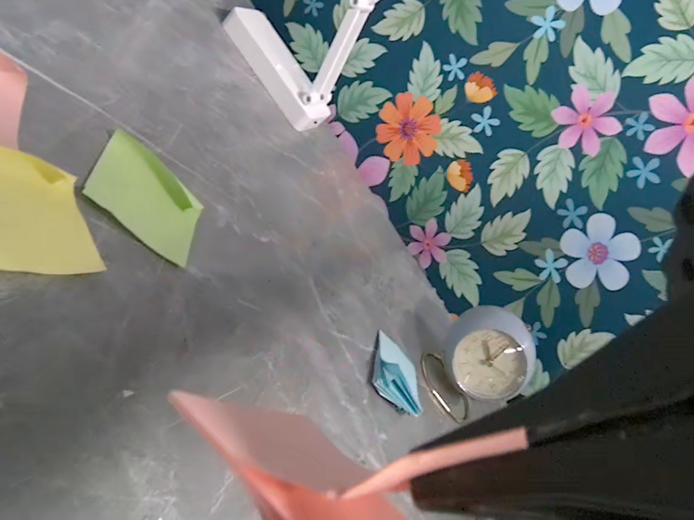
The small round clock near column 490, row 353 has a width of 8.4 centimetres.
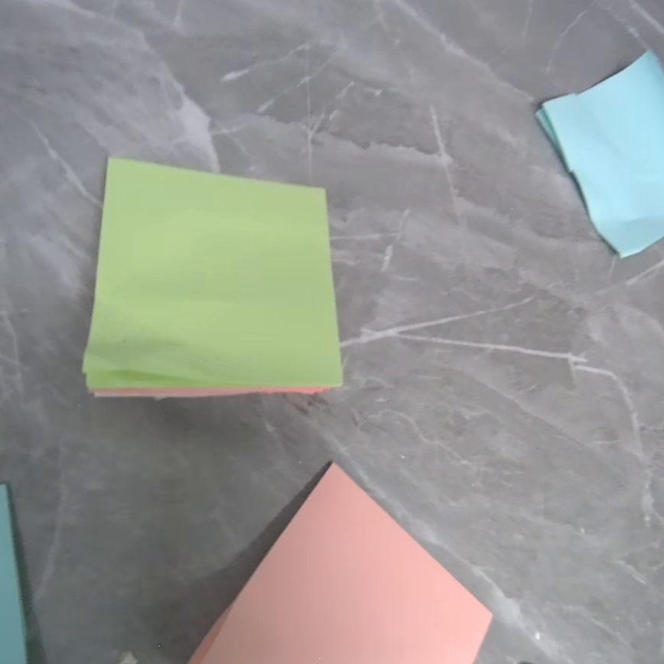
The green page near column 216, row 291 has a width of 7.5 centimetres.
